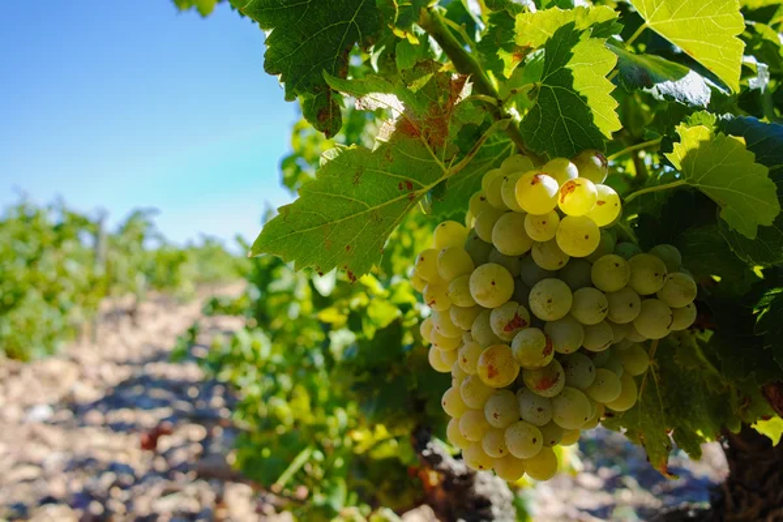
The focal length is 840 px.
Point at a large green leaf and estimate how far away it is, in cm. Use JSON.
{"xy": [727, 178], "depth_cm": 32.3}
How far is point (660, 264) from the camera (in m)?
0.338
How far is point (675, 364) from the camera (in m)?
0.405
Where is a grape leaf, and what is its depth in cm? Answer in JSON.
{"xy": [572, 97], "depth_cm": 33.3}
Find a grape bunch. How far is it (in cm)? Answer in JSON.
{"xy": [542, 311], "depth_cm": 33.4}
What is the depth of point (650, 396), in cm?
39.9
